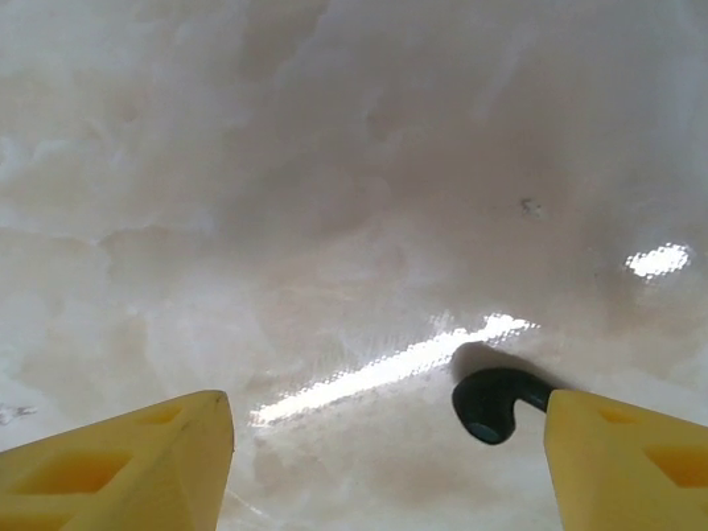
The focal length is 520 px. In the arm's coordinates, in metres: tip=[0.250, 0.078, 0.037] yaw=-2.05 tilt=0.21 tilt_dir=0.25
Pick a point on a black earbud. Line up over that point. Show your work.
Black earbud: pixel (492, 403)
Spot straight below the gripper: (406, 333)
Error right in the image ≈ 0.020 m
Error up in the image ≈ -0.014 m
Image right, in the arm's axes = (cos(yaw), sin(yaw)) = (cos(-2.05), sin(-2.05)) = (-0.461, -0.887)
Image up, in the arm's axes = (-sin(yaw), cos(yaw)) = (0.887, -0.461)
Move = error right · image right + error up · image up = 0.020 · (-0.461, -0.887) + (-0.014) · (0.887, -0.461) = (-0.022, -0.011) m
Target = tip + move = (0.250, 0.078) + (-0.022, -0.011) = (0.228, 0.067) m
Length of the move = √((-0.022)² + (-0.011)²) = 0.025 m
Lined up to begin with (within 0.02 m)? 0.025 ≥ 0.02, so no
